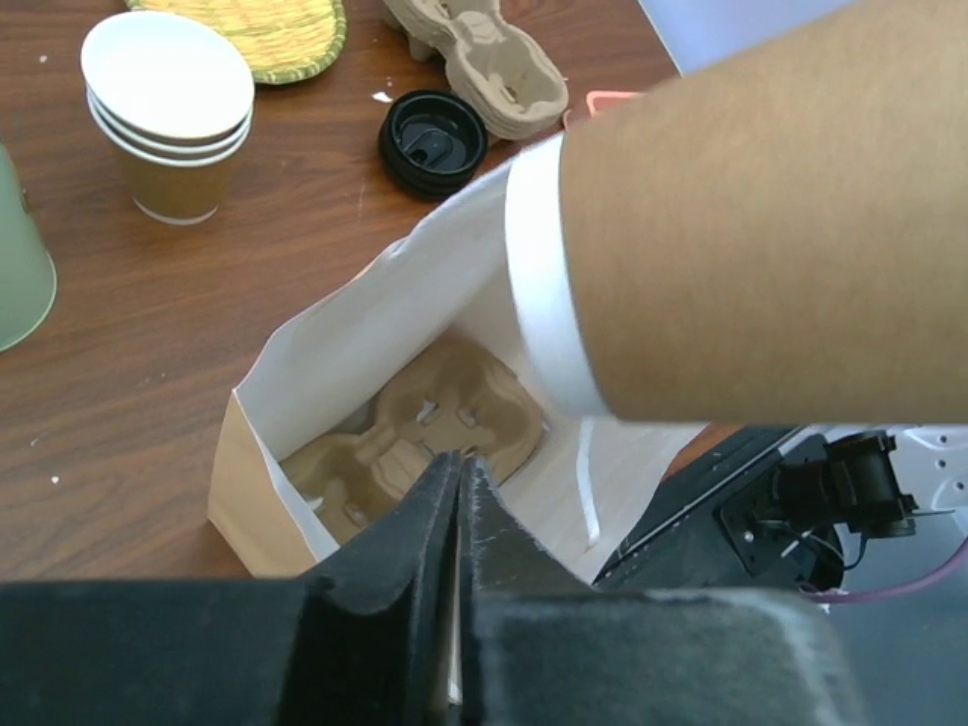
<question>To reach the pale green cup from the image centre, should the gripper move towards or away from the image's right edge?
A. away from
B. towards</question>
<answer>A</answer>
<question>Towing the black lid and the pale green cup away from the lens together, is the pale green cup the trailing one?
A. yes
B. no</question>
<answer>A</answer>
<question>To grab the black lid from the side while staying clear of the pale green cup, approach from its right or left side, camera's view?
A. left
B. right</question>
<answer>B</answer>
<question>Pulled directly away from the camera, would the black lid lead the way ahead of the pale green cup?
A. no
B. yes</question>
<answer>B</answer>
